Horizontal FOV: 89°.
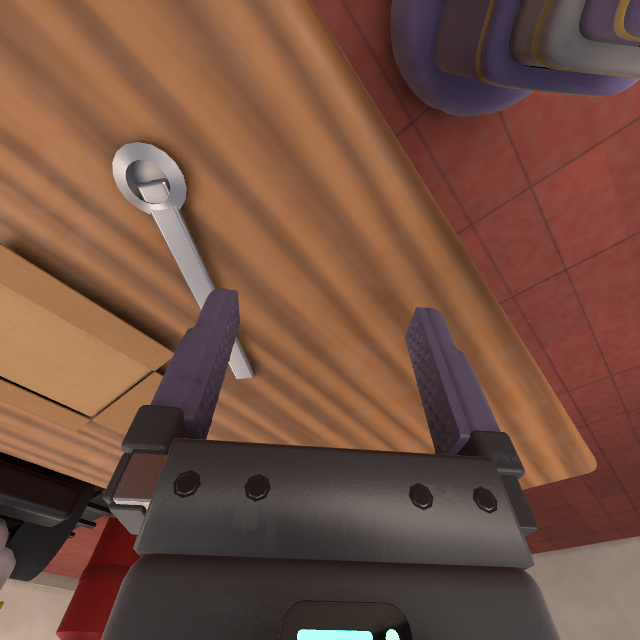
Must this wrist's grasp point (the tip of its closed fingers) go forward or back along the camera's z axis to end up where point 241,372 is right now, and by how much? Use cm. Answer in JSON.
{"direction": "forward", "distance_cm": 29.7}

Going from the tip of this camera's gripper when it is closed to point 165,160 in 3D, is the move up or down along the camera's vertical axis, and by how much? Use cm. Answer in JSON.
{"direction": "up", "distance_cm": 12.6}

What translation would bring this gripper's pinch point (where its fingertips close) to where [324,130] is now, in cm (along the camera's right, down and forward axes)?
(0.1, -14.6, 12.4)

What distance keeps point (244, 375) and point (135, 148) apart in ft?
0.907

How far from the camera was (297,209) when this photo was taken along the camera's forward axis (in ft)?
0.969

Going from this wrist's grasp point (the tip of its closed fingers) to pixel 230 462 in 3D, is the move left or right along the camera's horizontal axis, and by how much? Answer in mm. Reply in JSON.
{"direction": "left", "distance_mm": 20}

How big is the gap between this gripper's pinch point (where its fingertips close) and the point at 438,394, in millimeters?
52

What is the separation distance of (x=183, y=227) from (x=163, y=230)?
20 millimetres

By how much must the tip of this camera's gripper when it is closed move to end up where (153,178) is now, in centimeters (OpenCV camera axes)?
(-14.5, -11.9, 14.8)

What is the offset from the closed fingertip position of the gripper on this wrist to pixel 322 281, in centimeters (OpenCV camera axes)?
(0.0, -3.9, 21.5)

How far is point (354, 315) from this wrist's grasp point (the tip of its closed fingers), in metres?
0.247

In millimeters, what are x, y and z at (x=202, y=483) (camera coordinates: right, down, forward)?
(-22, 30, 60)

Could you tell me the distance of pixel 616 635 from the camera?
116.65 inches

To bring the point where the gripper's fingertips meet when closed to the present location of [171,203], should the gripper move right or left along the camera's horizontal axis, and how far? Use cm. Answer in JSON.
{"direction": "left", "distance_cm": 13.2}

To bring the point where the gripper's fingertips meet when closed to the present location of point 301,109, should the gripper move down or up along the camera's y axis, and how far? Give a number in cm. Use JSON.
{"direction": "up", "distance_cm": 15.7}

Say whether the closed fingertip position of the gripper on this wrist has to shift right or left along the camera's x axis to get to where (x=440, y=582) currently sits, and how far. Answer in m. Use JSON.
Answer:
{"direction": "right", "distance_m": 0.017}

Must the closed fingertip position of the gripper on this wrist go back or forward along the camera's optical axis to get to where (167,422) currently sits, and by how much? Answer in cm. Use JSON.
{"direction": "back", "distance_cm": 5.4}

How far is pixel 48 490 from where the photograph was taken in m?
1.951

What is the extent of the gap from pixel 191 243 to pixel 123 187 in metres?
0.068

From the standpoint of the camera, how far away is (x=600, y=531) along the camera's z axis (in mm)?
3166
